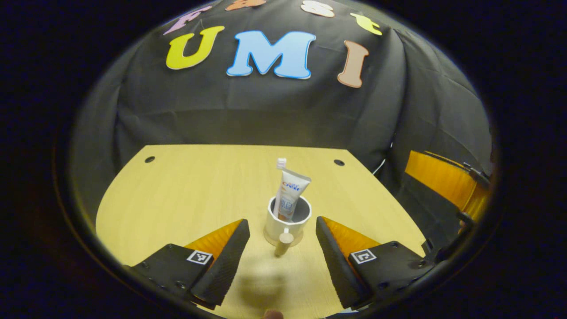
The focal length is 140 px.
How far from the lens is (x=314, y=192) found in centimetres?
45.6

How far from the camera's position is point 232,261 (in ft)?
0.27

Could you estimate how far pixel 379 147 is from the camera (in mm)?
773

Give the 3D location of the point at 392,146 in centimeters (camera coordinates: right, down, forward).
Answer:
(69.6, -12.6, 70.4)

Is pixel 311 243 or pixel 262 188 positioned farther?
pixel 262 188

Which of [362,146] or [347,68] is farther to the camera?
[362,146]

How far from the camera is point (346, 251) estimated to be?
0.254ft

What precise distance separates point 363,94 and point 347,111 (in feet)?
0.51

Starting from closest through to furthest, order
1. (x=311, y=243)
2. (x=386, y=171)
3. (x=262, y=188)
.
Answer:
(x=311, y=243)
(x=262, y=188)
(x=386, y=171)

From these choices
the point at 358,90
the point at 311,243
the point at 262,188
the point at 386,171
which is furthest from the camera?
the point at 386,171

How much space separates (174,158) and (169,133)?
23.3 centimetres

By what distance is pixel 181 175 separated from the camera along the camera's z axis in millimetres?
418

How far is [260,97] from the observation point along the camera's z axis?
1.840 ft

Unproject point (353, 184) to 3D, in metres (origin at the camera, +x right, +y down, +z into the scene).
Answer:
(0.286, 0.097, 0.520)

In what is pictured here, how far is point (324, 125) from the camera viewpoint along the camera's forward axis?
0.69 metres

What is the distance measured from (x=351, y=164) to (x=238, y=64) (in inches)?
30.10

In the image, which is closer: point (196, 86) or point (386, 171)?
point (196, 86)

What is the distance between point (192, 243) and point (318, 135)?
745mm

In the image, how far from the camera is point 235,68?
0.45 meters

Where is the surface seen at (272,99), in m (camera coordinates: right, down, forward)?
(-0.047, -0.328, 0.576)

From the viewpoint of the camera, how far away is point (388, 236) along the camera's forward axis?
0.29 meters

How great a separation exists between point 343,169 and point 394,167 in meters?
0.42

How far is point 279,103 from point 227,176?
0.42 m
